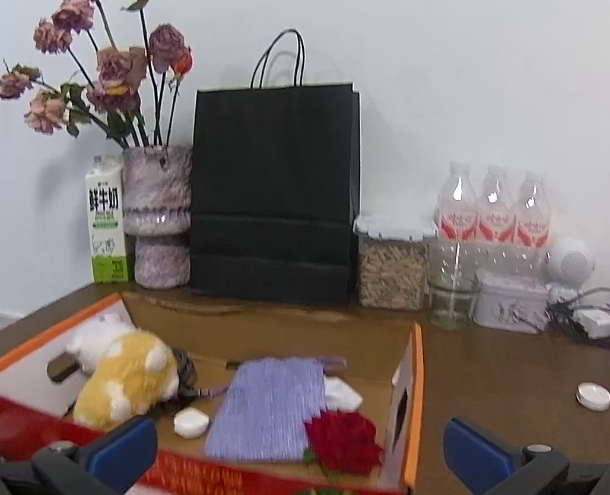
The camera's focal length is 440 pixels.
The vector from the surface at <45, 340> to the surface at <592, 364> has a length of 62cm.
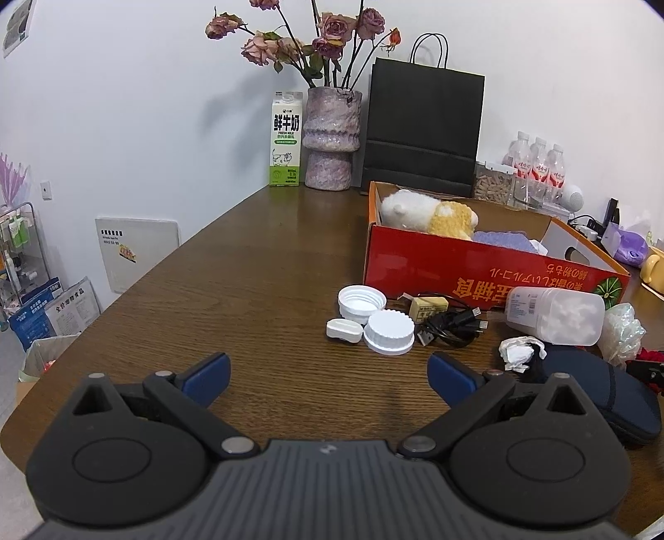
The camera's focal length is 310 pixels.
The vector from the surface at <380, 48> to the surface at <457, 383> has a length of 80cm.
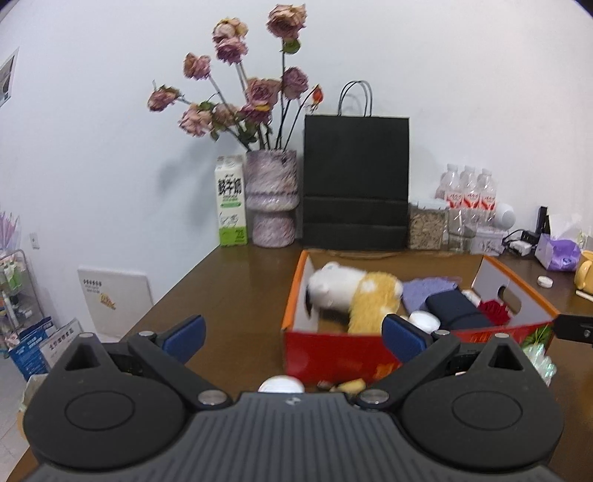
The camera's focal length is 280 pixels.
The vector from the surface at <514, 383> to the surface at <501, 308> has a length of 35cm.
